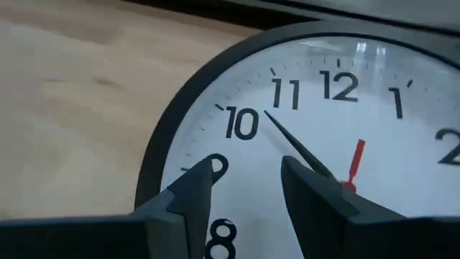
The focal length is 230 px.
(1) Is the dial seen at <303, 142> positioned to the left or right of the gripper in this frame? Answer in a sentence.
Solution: The answer is right.
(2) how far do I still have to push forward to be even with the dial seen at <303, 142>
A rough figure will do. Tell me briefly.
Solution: Approx. 3 cm.
